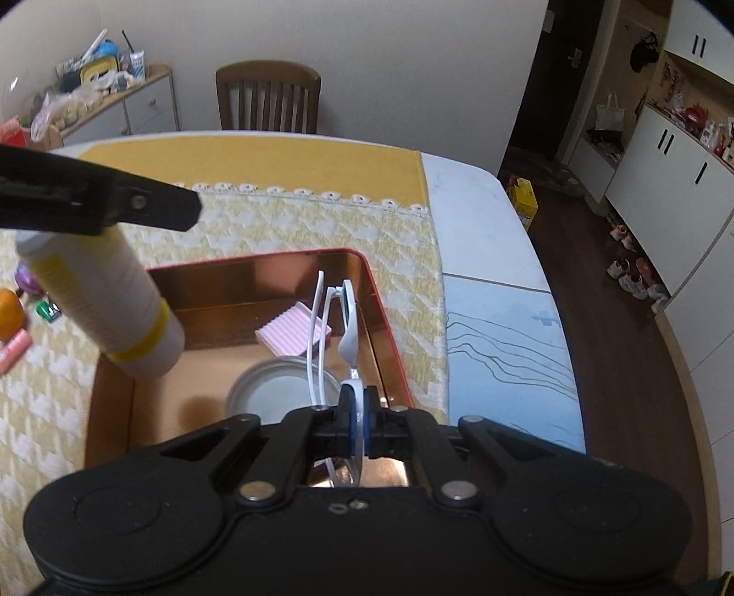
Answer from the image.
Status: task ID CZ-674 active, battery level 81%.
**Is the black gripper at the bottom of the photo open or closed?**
The gripper is closed around a slender white object.

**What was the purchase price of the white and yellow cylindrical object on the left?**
Cannot be determined from the photo.

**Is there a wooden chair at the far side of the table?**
Yes, there is.

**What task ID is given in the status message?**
CZ-674

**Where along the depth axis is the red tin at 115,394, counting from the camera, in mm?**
176 millimeters

